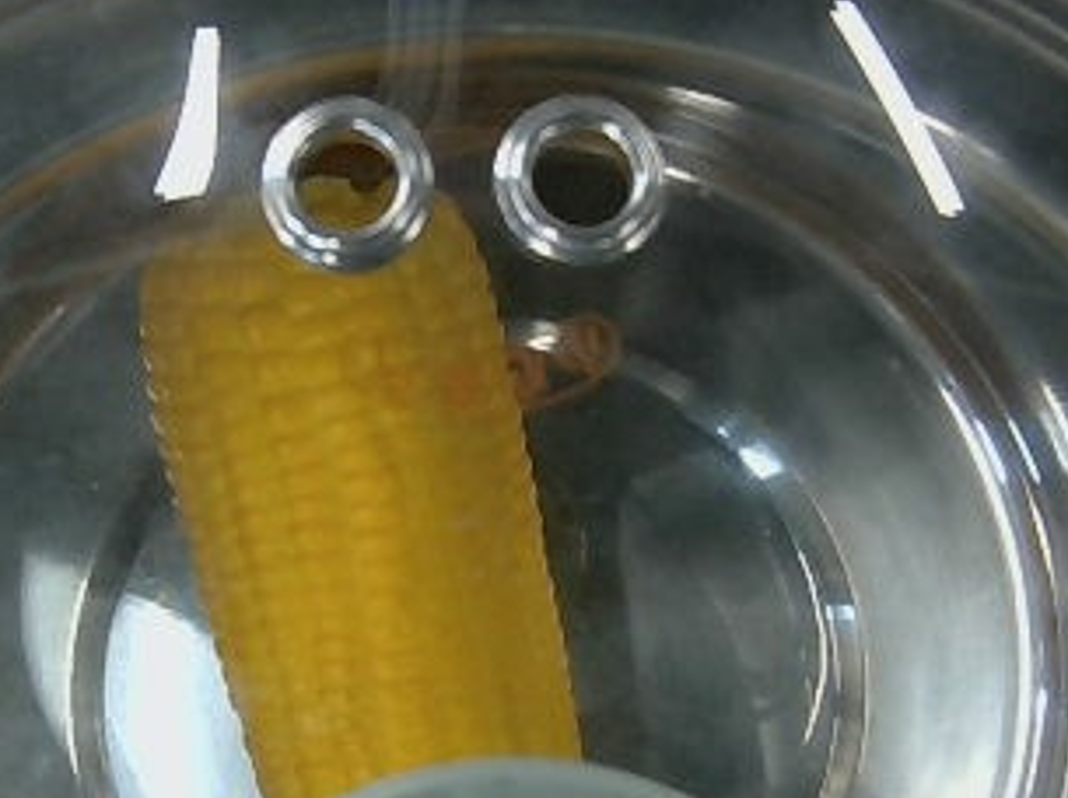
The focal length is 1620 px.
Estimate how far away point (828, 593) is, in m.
0.28
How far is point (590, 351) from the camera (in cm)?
26.3
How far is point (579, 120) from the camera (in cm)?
19.1
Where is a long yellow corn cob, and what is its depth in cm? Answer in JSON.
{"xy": [334, 414], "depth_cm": 21.6}
